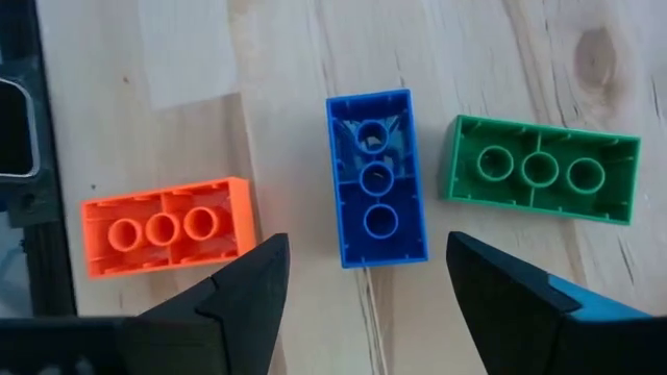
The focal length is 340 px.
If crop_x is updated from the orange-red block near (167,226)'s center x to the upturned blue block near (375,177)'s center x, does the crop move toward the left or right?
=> right
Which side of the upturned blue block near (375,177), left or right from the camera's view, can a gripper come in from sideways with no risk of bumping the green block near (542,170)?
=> left
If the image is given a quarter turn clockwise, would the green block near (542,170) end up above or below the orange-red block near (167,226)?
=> below
